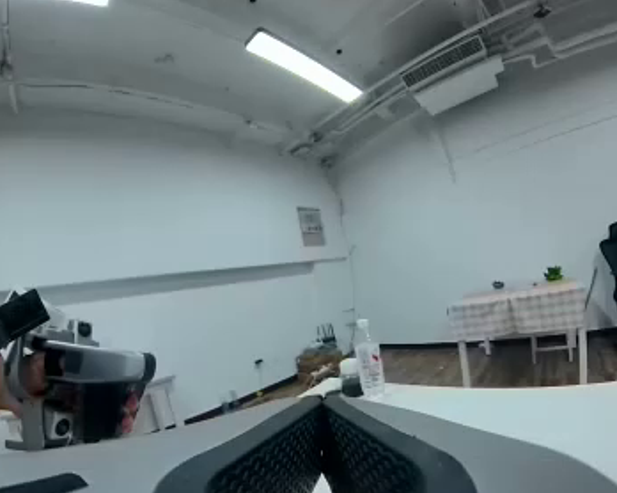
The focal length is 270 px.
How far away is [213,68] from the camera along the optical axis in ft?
7.401

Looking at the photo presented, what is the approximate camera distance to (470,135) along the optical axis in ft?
9.086

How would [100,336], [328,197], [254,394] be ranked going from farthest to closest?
[328,197], [254,394], [100,336]

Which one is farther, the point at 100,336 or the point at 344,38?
the point at 344,38

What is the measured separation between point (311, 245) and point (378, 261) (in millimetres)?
992

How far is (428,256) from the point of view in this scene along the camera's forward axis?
3179mm

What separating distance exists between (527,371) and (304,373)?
230.6 cm

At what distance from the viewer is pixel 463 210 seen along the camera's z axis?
285.6 centimetres

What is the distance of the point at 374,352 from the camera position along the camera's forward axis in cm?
67.0

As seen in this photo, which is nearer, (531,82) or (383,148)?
(531,82)

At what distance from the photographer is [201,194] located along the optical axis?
271.4cm

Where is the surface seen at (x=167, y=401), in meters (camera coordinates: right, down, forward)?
(-1.296, 1.381, 2.058)

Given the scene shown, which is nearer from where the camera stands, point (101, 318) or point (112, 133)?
point (101, 318)

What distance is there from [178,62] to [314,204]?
2416 mm

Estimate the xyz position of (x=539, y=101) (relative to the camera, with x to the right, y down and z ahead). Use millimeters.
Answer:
(2476, -1632, 2177)

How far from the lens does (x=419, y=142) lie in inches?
127.37

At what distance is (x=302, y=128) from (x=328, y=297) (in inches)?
90.51

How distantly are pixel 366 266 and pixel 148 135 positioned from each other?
3.205 m

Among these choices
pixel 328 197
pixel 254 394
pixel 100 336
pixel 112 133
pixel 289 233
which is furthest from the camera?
pixel 328 197

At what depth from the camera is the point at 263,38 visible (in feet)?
5.351

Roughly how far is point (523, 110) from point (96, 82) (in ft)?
13.695

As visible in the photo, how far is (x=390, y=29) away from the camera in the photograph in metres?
2.215

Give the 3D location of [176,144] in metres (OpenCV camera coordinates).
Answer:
(-1.398, -1.093, 2.639)
